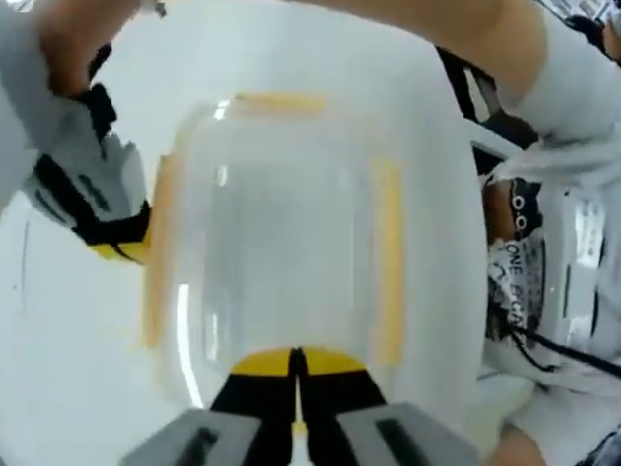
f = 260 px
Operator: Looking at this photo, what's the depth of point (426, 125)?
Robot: Approximately 24.0 centimetres
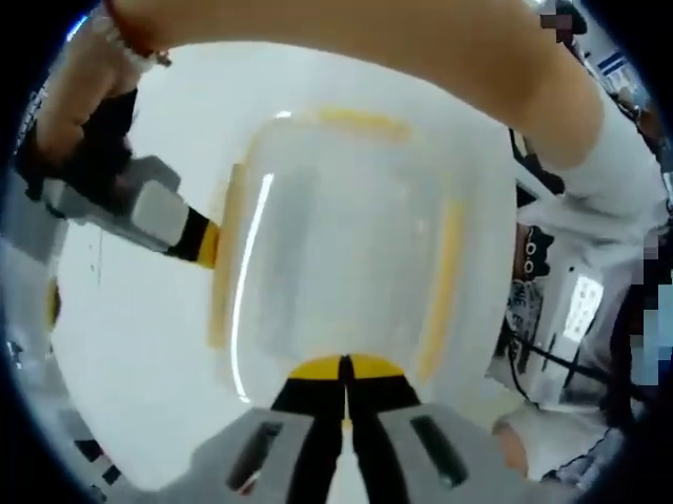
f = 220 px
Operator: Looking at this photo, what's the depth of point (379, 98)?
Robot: Approximately 20.3 centimetres
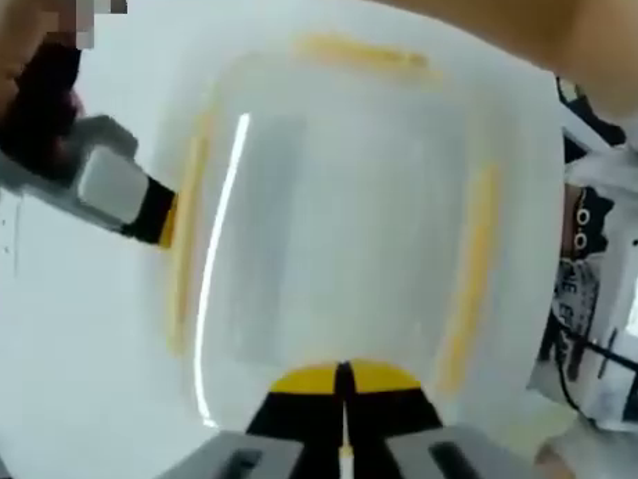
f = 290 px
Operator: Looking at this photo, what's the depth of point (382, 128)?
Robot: Approximately 19.9 centimetres
